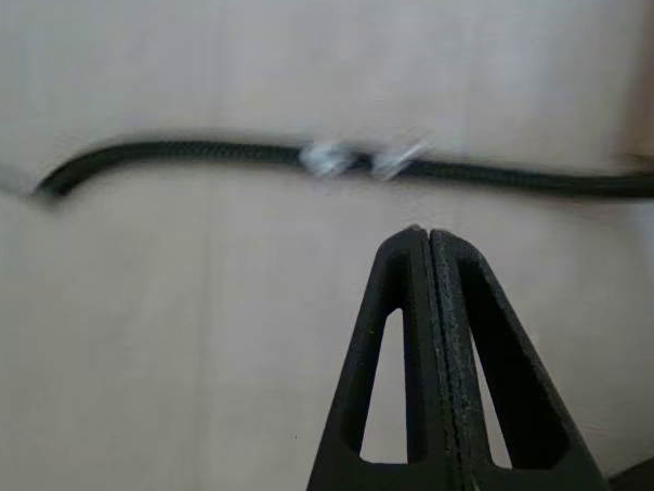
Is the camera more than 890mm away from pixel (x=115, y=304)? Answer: no
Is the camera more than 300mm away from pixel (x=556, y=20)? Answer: yes
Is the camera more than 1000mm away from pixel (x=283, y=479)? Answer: no
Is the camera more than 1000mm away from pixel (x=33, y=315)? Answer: no
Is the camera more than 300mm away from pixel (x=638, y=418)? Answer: yes
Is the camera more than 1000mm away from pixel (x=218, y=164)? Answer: no
